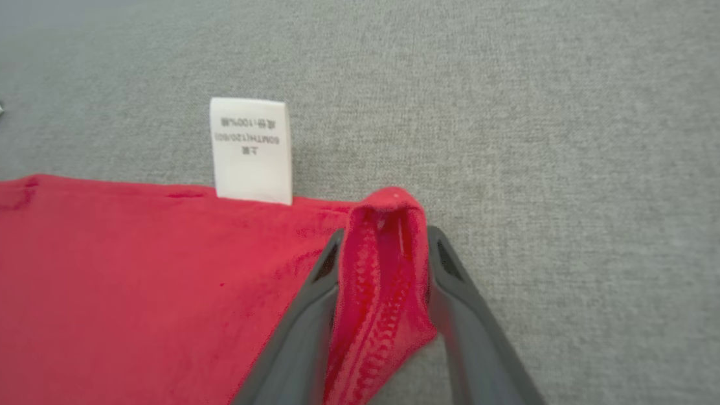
Point (168, 172): less than 0.2 m from camera? True or false? -> true
how far is it the label @ (252, 149) to point (61, 160)
(Unit: meters) -> approximately 0.119 m
0.2 m: is point (147, 254) farther than that from the camera? True or false? -> false
